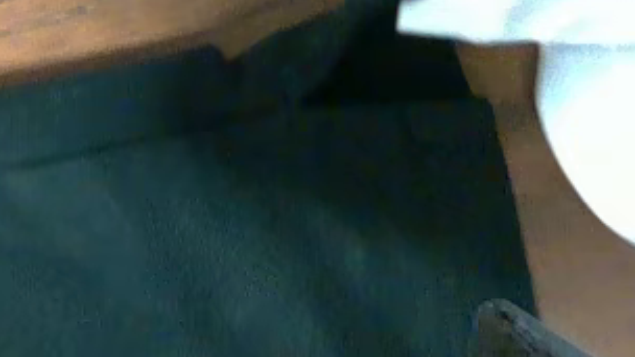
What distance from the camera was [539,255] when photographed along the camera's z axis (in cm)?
16.5

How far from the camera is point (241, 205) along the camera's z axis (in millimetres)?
167

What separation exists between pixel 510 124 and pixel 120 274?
101mm

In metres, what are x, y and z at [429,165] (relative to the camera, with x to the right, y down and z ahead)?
(0.025, -0.003, 0.166)

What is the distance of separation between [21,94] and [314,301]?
92mm

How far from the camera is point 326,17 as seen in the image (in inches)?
6.51

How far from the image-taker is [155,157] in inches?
6.60

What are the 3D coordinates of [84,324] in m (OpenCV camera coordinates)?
(-0.059, 0.037, 0.169)

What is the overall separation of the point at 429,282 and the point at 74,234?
87 mm

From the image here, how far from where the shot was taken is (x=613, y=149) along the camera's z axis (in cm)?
16.1

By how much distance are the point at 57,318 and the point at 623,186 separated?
0.137m

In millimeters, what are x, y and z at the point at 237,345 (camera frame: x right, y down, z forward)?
(-20, 40, 167)

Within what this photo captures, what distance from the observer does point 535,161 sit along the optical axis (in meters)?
0.165

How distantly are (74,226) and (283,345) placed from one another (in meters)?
0.060

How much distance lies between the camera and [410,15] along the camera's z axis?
0.164 m

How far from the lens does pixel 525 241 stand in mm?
165

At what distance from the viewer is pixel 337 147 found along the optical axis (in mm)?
166
